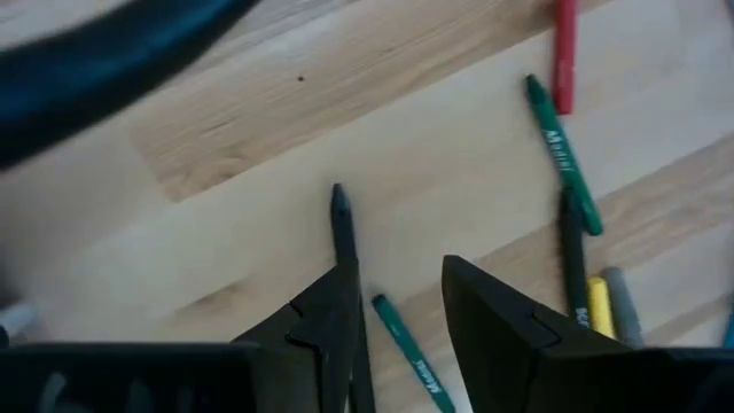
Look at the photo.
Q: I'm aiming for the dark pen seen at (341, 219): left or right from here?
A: Left.
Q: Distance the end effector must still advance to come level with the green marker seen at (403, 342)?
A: 5.6 cm.
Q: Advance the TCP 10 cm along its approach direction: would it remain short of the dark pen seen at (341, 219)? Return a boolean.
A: False
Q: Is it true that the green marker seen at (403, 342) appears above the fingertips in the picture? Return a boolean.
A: False.
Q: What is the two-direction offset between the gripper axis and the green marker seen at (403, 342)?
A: 0.6 cm right, then 7.0 cm down.
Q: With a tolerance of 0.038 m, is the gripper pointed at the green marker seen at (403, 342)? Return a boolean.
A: False
